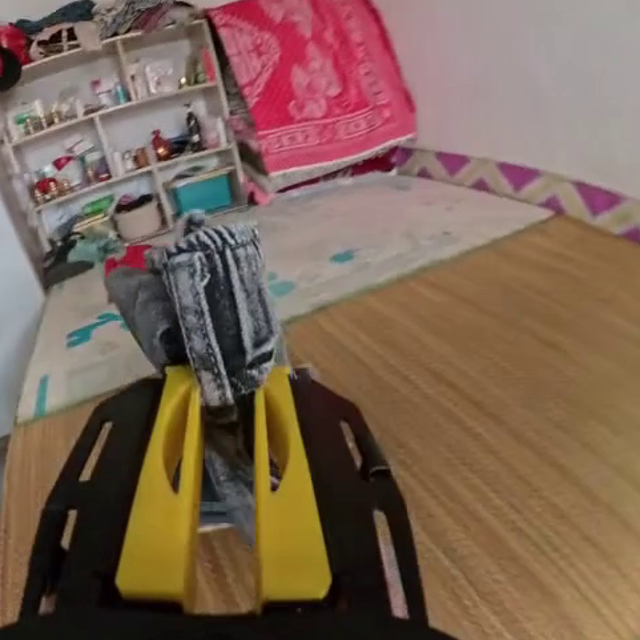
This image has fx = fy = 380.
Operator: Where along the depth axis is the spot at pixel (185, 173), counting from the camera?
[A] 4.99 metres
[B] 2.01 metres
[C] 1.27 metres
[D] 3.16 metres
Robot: B
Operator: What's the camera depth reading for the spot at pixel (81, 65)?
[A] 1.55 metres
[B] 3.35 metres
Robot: A
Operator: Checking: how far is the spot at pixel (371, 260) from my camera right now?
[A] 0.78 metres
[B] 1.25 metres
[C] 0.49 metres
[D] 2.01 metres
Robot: B
